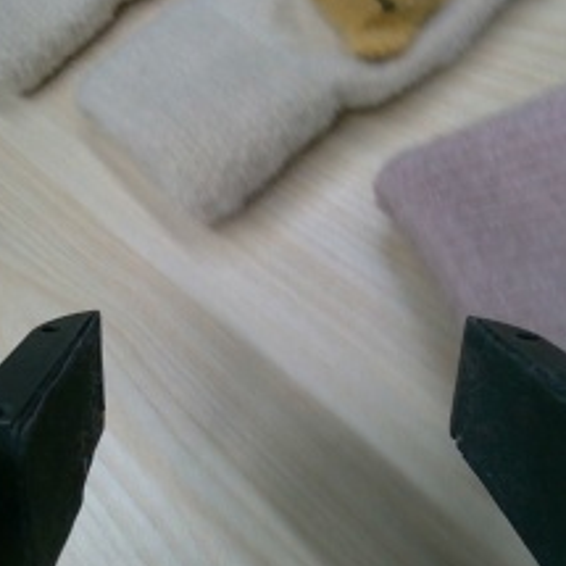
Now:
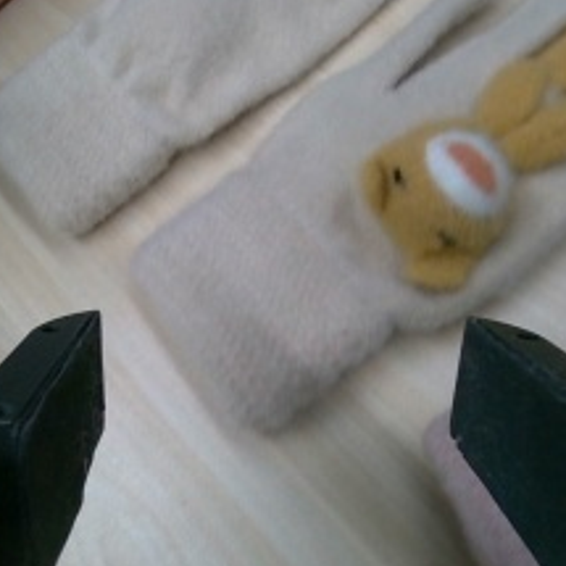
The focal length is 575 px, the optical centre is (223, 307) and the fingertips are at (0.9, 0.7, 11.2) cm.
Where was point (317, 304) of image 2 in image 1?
[261, 86]
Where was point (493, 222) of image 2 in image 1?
out of view
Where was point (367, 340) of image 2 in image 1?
[313, 111]
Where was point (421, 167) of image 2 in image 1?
out of view
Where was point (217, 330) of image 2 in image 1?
[161, 121]
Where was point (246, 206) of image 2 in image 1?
[187, 21]
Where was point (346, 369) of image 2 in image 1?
[293, 145]
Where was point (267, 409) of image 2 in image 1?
[217, 188]
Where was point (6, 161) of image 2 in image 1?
out of view
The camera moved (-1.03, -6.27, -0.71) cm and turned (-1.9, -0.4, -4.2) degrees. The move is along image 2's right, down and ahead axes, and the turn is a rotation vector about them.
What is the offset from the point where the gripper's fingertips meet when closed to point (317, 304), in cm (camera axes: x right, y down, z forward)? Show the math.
Match in image 1: (261, 86)
Lens distortion: small
Corrected for the turn = (261, 86) rotated by (1.9, 0.4, 4.2) degrees = (283, 67)
Disparity in y = 67 - 304 = -237 px
Pixels from centre = 67 - 307 = -240 px
Depth = (focal length * move down - pixels from centre * move ahead) / disparity = (575 * (-6.27) - (-240) * (-0.71)) / (-237) = (-3605.25 - 170.4) / (-237) = -3775.65 / (-237) = 15.9 cm
Right of the camera = (x - centre x) * depth / focal length = (317 - 223) * 15.9 / 575 = 2.6 cm
Down from the camera = (y - centre y) * depth / focal length = (304 - 307) * 15.9 / 575 = -0.1 cm
From the fingertips = (right, down, depth) - fingertips = (2.6, -0.1, 15.9) - (0.9, 0.7, 11.2) = (1.7, -0.8, 4.7) cm
Between the fingers? no
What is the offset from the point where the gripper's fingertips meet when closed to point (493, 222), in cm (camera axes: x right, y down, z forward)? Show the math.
Match in image 1: out of view, so can't triangulate
Estimated depth ≈ 14.8 cm
Right of the camera = (x - centre x) * depth / focal length = (493 - 223) * 14.8 / 575 = 6.9 cm
Down from the camera = (y - centre y) * depth / focal length = (222 - 307) * 14.8 / 575 = -2.2 cm
From the fingertips = (right, down, depth) - fingertips = (6.9, -2.2, 14.8) - (0.9, 0.7, 11.2) = (6.0, -2.9, 3.6) cm
Between the fingers? no
